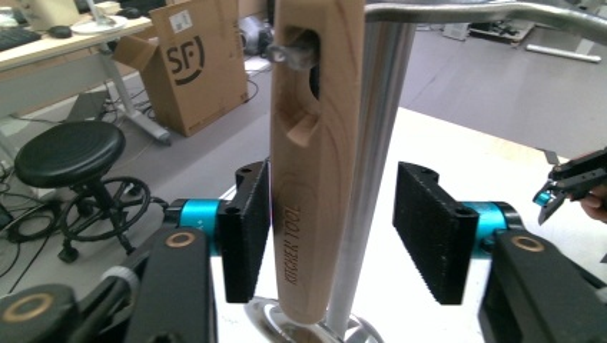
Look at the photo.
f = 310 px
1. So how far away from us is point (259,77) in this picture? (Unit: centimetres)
230.3 centimetres
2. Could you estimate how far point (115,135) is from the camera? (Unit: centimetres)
105.4 centimetres
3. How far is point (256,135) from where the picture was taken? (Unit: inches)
69.8 inches
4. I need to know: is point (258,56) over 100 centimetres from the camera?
yes
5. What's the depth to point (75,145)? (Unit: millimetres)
1011 millimetres
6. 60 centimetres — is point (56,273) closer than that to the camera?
no
